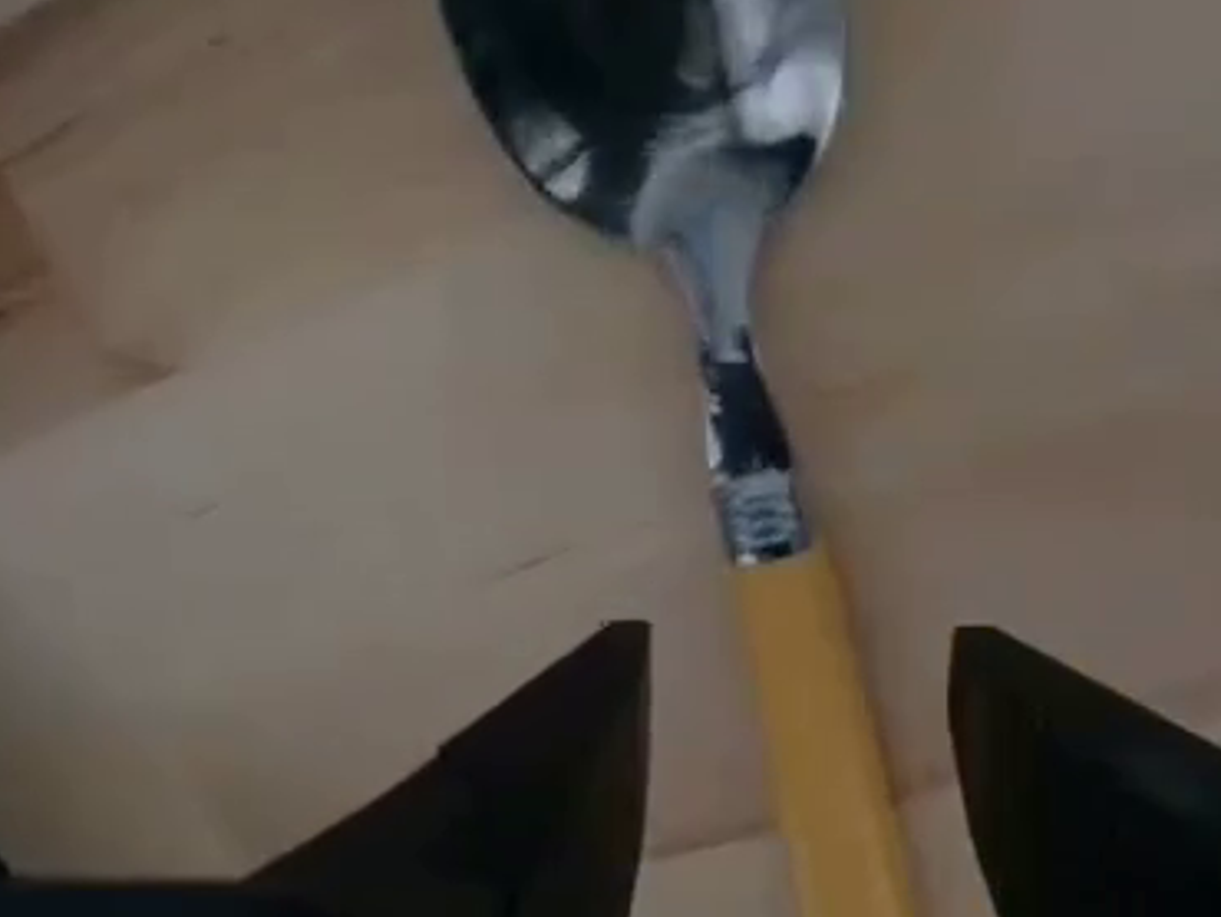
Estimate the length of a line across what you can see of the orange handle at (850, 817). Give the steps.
Physical span ≈ 1.5 cm
Opposite edges: (785, 833), (891, 808)
Span in pixels = √((891 − 785)² + (833 − 808)²) = 109 px
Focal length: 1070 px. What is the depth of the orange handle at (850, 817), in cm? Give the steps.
Distance from the camera = focal length × physical span ÷ span in pixels = 1070 × 1.5 ÷ 109 = 14.7 cm
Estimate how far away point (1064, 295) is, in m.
0.123
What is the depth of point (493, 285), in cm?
13.2
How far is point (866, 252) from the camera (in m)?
0.124
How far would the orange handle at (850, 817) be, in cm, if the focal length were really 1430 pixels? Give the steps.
Distance from the camera = focal length × physical span ÷ span in pixels = 1430 × 1.5 ÷ 109 = 19.7 cm
